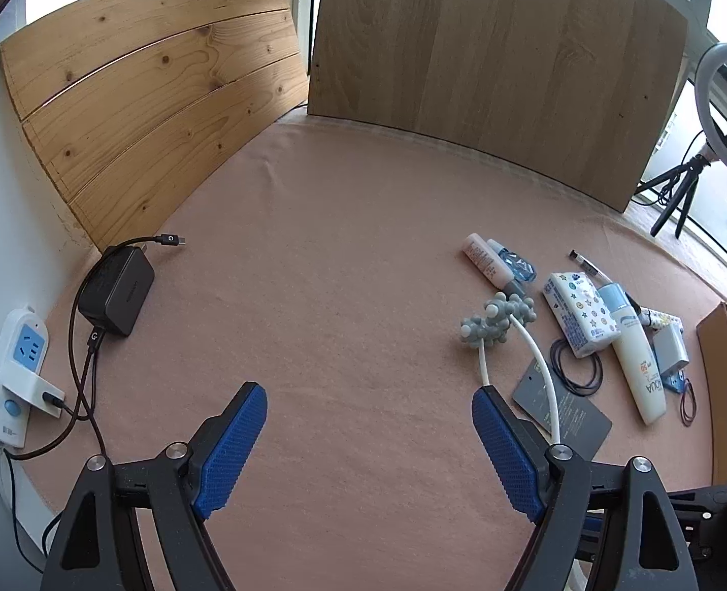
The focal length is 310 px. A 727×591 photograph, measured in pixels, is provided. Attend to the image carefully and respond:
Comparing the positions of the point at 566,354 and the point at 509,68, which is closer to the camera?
the point at 566,354

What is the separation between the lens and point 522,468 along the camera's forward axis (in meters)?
0.068

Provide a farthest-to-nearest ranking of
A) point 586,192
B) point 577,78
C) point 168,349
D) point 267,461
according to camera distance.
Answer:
point 586,192 → point 577,78 → point 168,349 → point 267,461

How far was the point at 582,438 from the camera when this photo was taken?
0.177 m

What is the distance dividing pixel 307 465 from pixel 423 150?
386 mm

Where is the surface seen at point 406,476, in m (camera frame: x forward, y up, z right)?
(0.165, -0.109, 0.025)

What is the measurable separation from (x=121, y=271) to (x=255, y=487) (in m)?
0.180

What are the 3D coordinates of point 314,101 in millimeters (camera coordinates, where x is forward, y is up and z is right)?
(411, 300, -78)

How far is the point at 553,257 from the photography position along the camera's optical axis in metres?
0.284

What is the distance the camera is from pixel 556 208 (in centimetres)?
33.9

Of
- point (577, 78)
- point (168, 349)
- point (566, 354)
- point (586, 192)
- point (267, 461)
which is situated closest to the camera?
point (267, 461)

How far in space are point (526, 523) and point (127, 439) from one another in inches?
10.87

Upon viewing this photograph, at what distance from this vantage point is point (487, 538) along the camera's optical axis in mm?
139

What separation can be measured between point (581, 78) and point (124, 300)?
1.901ft

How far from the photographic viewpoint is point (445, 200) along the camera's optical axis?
318 millimetres

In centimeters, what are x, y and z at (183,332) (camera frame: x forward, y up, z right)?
(20.5, -2.7, -13.5)

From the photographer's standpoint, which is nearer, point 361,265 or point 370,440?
point 370,440

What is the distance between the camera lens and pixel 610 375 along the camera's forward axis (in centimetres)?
20.9

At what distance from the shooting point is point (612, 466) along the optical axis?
5.8 cm

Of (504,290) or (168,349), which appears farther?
(504,290)

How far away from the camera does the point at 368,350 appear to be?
0.695 feet

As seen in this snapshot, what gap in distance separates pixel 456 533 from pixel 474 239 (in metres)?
0.228

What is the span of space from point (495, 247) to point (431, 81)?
26.9 centimetres
